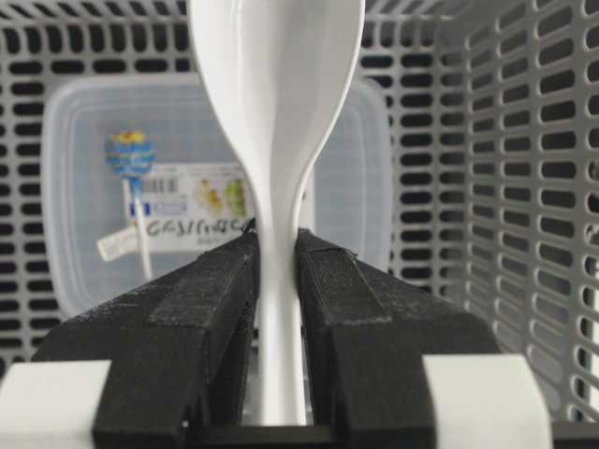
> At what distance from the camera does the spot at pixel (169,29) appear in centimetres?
42
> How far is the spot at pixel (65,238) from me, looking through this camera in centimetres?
36
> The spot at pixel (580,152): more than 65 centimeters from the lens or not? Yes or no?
no
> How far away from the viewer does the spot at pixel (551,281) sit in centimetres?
38
